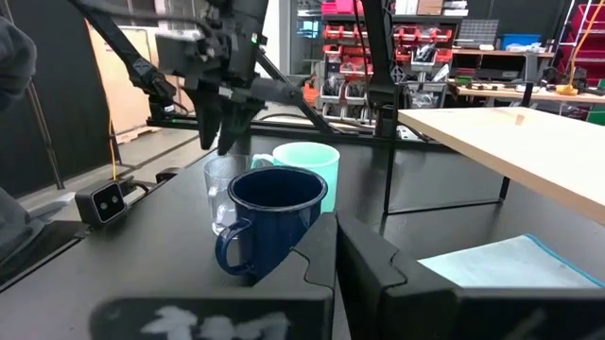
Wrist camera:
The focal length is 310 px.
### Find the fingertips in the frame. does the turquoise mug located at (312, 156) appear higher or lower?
higher

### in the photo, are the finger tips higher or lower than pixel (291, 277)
higher

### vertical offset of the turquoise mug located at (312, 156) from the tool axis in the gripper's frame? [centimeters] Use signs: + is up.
-7.6

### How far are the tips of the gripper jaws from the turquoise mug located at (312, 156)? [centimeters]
32.3

